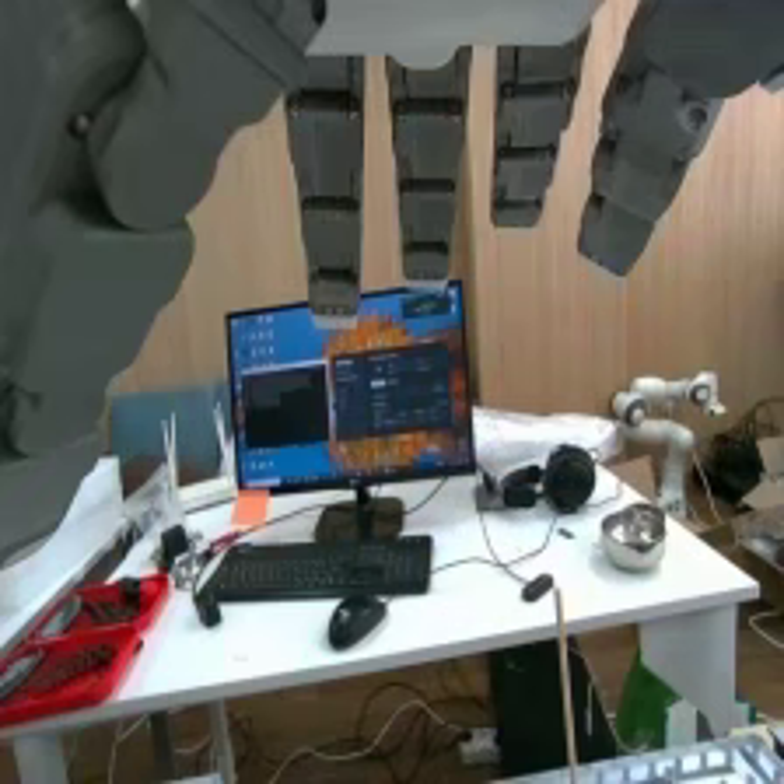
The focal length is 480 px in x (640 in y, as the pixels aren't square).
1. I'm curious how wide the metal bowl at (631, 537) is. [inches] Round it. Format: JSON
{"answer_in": 4}
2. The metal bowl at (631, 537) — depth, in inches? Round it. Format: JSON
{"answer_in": 33}
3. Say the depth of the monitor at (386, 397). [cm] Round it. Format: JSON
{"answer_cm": 108}
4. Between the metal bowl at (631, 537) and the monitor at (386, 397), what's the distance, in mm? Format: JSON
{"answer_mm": 528}
